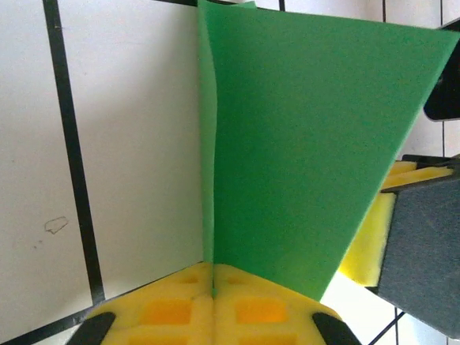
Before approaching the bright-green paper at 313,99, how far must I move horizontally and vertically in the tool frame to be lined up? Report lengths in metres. 0.030 right, 0.049 up
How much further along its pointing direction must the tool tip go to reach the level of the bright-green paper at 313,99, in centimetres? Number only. 2.1
